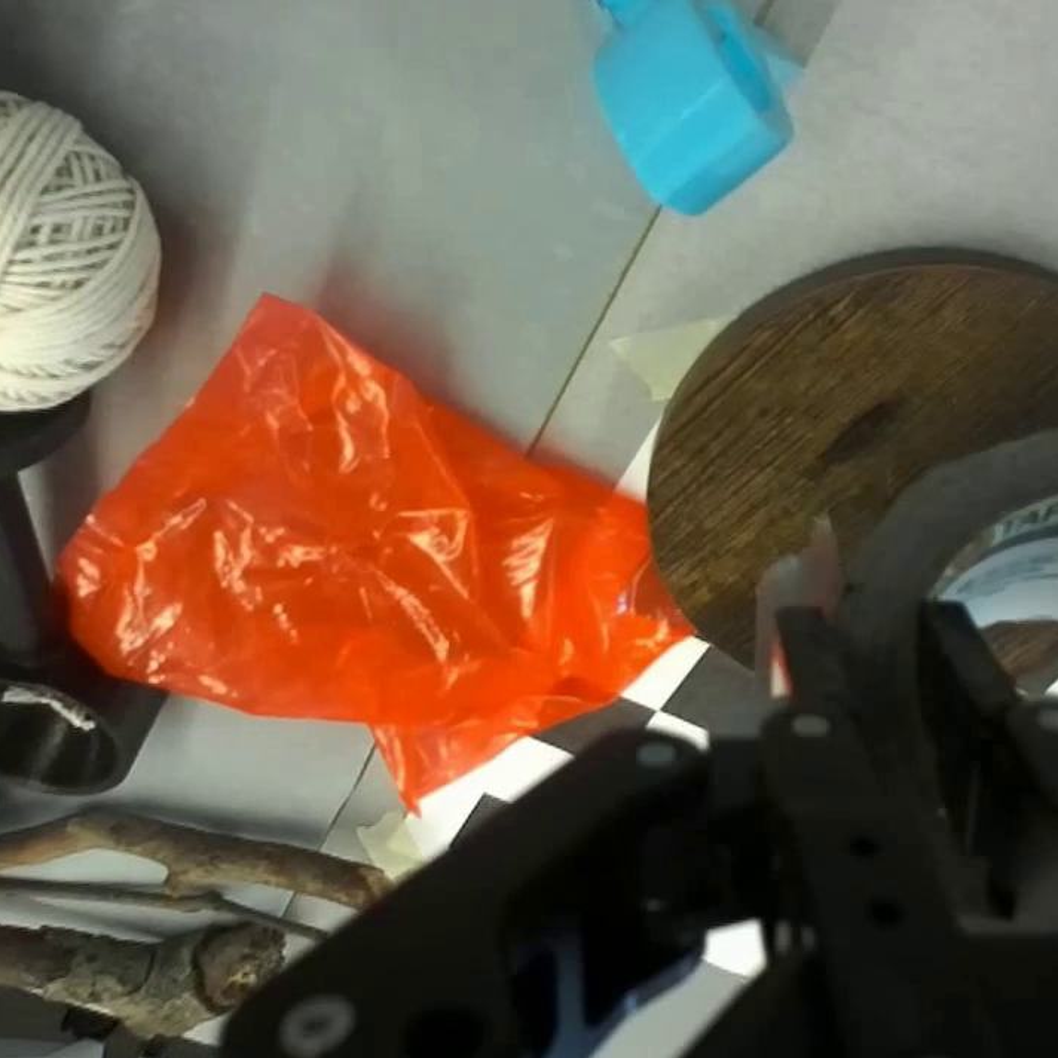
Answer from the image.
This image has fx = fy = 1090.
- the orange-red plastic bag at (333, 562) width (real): 17.8cm.
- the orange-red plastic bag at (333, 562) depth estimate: 36.0cm.
